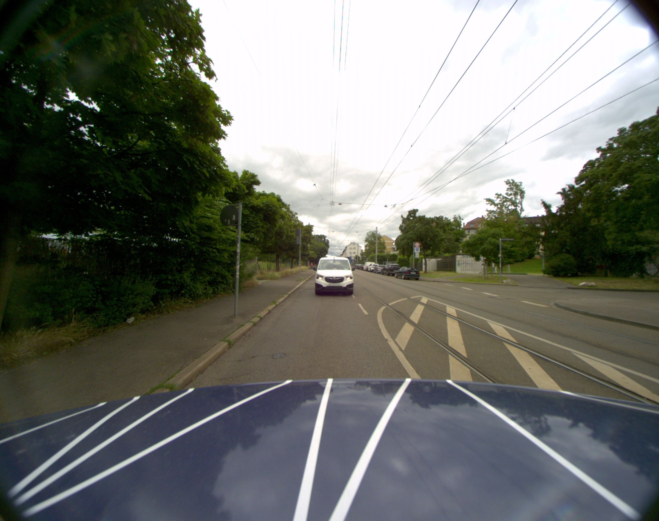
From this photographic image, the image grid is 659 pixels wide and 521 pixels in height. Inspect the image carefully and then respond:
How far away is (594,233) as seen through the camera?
2112 centimetres

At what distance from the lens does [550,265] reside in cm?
2268

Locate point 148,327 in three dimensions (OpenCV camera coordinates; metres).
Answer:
(-4.17, 1.46, 5.30)

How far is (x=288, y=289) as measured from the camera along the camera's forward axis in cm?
1313

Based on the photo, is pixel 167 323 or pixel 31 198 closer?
pixel 31 198

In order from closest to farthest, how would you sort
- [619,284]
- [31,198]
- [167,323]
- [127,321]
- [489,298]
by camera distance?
[31,198], [127,321], [167,323], [489,298], [619,284]

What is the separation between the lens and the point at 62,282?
4.57 m

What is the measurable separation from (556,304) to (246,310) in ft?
38.4

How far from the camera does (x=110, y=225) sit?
4187mm

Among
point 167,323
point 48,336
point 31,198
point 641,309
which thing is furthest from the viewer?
point 641,309

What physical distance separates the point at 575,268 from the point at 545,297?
15.6m

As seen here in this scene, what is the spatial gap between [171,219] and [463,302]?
10.9 m

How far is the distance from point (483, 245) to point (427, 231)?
498 inches

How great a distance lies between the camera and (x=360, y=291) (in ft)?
43.1

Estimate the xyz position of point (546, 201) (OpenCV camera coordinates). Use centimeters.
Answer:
(2415, -690, 2588)

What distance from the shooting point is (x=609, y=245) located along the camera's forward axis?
1792cm

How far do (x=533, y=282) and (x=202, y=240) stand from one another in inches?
957

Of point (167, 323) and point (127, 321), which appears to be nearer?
point (127, 321)

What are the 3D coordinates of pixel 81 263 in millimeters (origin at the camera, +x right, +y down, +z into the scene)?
(-5434, 5, 5048)

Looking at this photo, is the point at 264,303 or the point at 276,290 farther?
the point at 276,290

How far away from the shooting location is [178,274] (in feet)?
20.7

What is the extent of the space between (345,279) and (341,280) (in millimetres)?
216

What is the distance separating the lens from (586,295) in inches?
490
